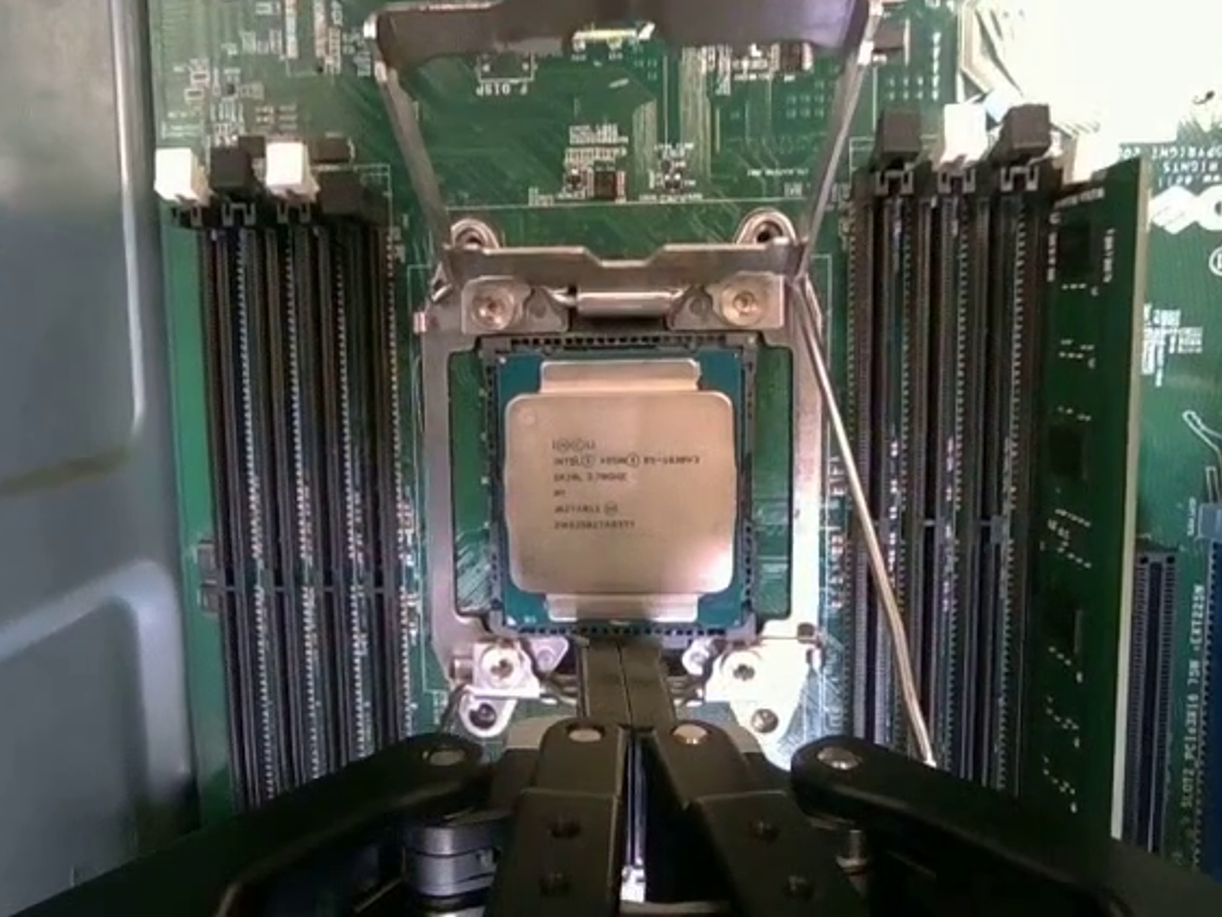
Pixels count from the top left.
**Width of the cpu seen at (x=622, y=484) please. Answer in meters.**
About 0.044m

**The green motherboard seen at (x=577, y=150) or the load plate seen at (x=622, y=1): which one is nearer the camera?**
The load plate

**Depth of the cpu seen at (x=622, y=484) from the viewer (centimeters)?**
About 16.1cm

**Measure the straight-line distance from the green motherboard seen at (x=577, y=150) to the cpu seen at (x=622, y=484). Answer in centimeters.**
About 6.4cm

